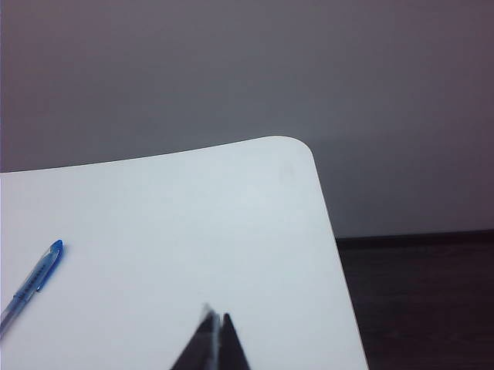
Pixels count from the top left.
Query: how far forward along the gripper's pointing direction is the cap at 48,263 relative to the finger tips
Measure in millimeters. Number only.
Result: 185
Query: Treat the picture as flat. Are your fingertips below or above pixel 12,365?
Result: above
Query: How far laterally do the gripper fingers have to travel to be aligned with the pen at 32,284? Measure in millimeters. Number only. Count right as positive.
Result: -198
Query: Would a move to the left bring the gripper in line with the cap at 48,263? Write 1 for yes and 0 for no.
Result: 1
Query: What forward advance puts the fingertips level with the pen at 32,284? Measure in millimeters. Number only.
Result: 163
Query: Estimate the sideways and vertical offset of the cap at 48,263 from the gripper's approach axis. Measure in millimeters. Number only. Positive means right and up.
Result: (-192, -162)
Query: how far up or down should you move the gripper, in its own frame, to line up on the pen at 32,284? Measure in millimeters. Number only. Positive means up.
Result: -168
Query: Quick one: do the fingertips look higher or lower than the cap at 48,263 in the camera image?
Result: lower
